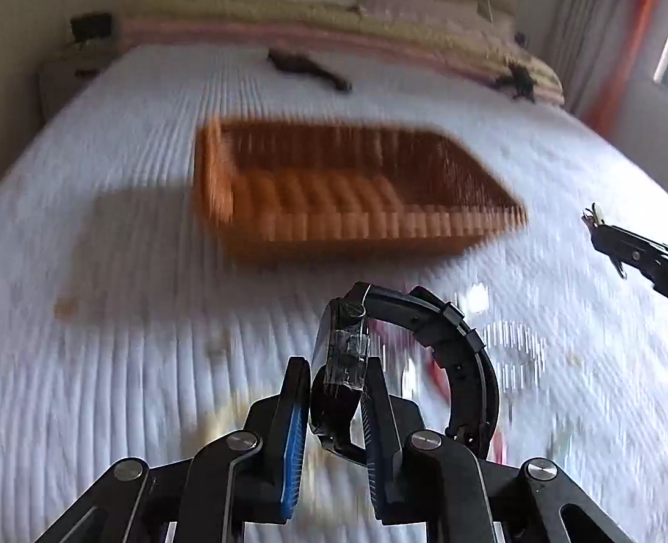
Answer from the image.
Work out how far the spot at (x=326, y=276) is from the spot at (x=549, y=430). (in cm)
21.2 centimetres
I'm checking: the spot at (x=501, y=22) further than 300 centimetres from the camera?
No
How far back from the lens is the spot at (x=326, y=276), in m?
0.300 metres
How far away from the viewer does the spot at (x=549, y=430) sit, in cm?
22.6 centimetres
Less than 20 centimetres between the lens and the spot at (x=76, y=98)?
No
